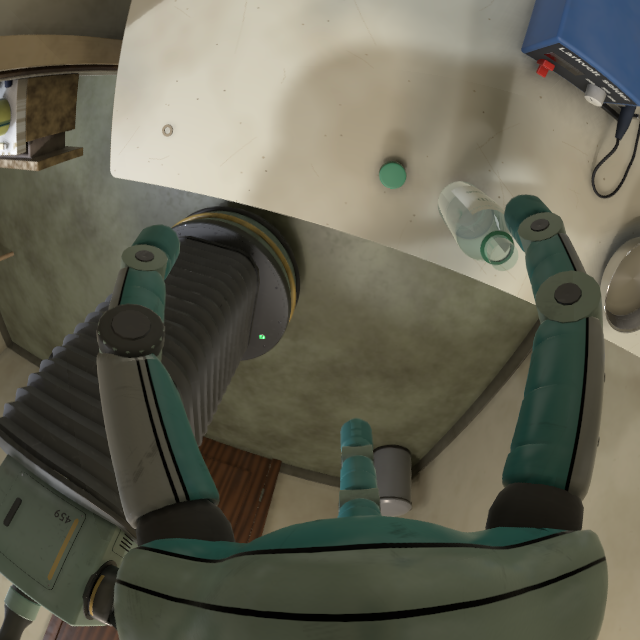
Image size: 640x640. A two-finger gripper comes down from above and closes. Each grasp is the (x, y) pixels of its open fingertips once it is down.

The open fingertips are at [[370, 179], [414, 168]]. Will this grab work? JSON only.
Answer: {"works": true}

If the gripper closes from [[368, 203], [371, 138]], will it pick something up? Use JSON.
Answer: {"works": false, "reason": "slips"}

